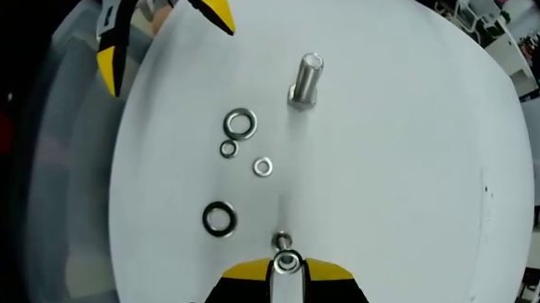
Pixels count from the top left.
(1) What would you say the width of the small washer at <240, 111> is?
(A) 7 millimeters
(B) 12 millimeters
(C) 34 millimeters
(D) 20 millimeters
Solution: C
